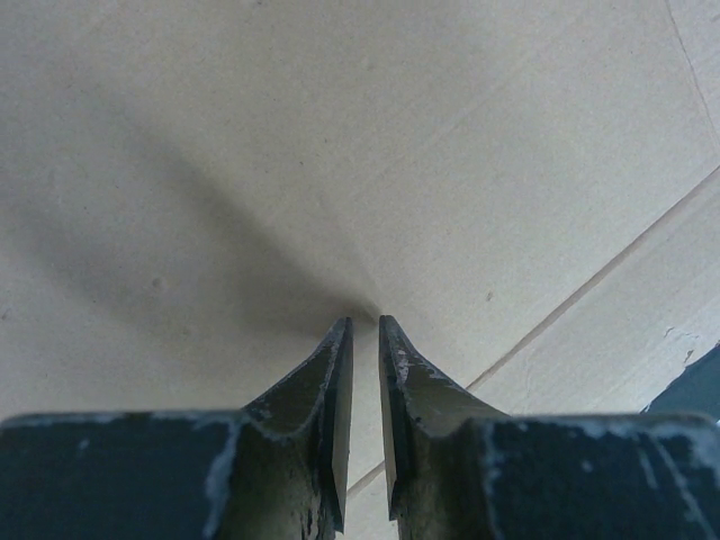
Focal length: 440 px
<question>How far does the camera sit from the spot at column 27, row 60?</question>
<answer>Approx. 10.5 centimetres.</answer>
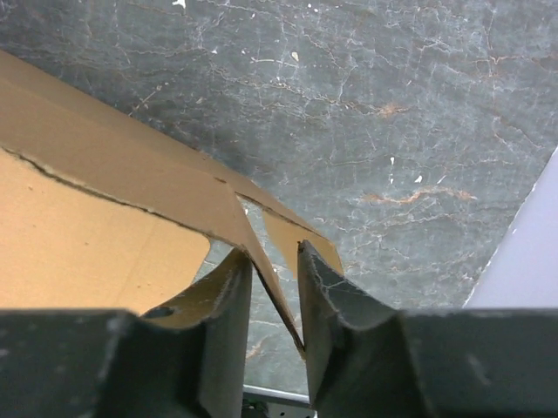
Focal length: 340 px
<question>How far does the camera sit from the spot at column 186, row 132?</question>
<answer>Approx. 31.8 centimetres.</answer>
